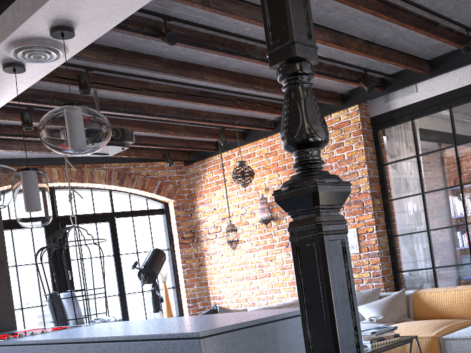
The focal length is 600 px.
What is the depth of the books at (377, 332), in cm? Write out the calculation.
Edges: (361, 334), (396, 327)
True size ~ 24.7 cm
Size in the image = sqrt((396 - 361)**2 + (334 - 327)**2) = 36 px
Depth = focal length * true size / size in the image = 600 * 24.7 / 36 = 411.7 cm
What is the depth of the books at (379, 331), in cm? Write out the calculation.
Edges: (361, 333), (397, 327)
True size ~ 25.4 cm
Size in the image = sqrt((397 - 361)**2 + (333 - 327)**2) = 36 px
Depth = focal length * true size / size in the image = 600 * 25.4 / 36 = 423.3 cm
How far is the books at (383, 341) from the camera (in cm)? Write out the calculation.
Edges: (363, 344), (399, 339)
True size ~ 25.2 cm
Size in the image = sqrt((399 - 363)**2 + (344 - 339)**2) = 36 px
Depth = focal length * true size / size in the image = 600 * 25.2 / 36 = 420.0 cm
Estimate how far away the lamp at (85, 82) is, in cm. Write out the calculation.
Edges: (82, 72), (85, 95)
True size ~ 17.3 cm
Size in the image = sqrt((85 - 82)**2 + (95 - 72)**2) = 23 px
Depth = focal length * true size / size in the image = 600 * 17.3 / 23 = 451.3 cm
